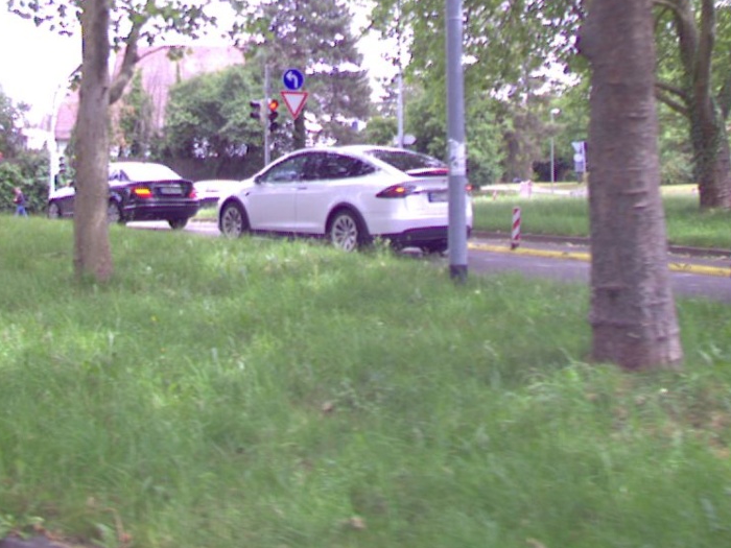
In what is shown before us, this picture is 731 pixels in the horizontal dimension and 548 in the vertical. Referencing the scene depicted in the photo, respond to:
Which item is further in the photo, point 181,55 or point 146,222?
point 146,222

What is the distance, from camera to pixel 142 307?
9.08 metres

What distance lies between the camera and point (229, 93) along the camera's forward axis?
50.2 metres

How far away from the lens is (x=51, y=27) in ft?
41.3

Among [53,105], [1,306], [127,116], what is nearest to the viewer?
[1,306]

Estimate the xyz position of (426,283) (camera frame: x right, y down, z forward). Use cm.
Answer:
(59, 8, 1046)

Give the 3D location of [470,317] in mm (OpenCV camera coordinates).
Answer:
(882, 354, 9180)

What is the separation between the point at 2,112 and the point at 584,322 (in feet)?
146

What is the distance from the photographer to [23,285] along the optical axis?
423 inches

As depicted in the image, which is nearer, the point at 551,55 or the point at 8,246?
the point at 8,246

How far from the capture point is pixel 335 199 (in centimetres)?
1557

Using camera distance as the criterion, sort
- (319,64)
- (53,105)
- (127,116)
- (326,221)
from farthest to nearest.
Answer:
(319,64), (127,116), (53,105), (326,221)

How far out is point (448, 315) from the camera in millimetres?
9065

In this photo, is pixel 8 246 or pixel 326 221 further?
pixel 326 221

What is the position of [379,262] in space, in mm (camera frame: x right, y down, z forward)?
(143, -137, 12283)

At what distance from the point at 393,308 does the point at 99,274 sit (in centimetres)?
359

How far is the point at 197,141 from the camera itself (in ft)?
173

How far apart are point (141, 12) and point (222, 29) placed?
988 millimetres

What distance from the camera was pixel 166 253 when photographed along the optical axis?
12.7 metres

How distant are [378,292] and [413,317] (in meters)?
1.01

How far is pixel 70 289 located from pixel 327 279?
106 inches

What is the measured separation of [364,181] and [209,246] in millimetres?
3061

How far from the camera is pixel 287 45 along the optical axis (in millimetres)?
53321
